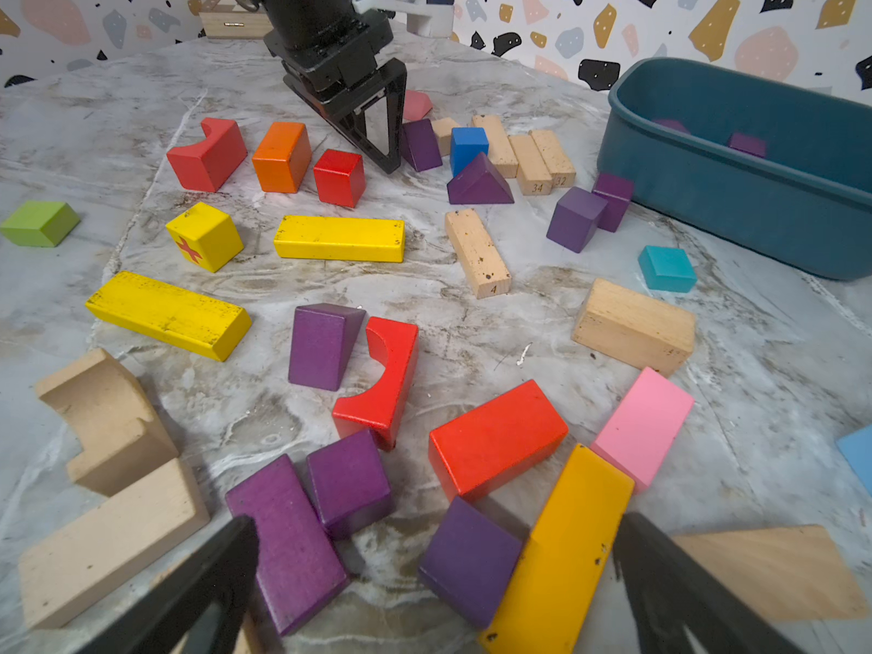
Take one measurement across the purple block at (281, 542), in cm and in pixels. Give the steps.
True size ~ 5.9 cm
Edges: (249, 477), (316, 612)
Apparent size = sqrt((316 - 249)**2 + (612 - 477)**2) = 151 px
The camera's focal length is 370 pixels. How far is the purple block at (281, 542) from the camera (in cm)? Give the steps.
Distance = focal length * true size / apparent size = 370 * 5.9 / 151 = 14.5 cm
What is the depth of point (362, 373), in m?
0.21
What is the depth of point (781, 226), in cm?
26.9
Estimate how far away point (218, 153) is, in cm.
30.6
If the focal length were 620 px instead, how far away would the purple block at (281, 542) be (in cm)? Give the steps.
Distance = focal length * true size / apparent size = 620 * 5.9 / 151 = 24.2 cm
